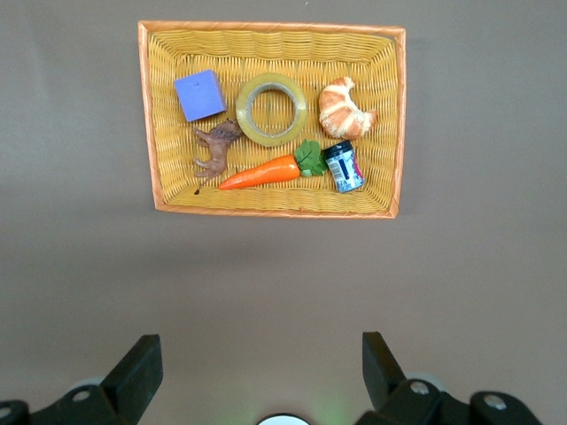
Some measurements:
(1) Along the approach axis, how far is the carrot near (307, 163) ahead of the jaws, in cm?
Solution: 40.7 centimetres.
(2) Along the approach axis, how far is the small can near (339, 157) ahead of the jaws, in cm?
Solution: 40.0 centimetres.
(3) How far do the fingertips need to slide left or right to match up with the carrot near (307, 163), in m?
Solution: Right 0.051 metres.
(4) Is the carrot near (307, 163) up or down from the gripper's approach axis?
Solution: Up.
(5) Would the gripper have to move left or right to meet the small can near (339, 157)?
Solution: Right.
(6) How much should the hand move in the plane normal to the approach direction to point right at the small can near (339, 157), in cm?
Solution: Right 10.1 centimetres / up 10.5 centimetres.
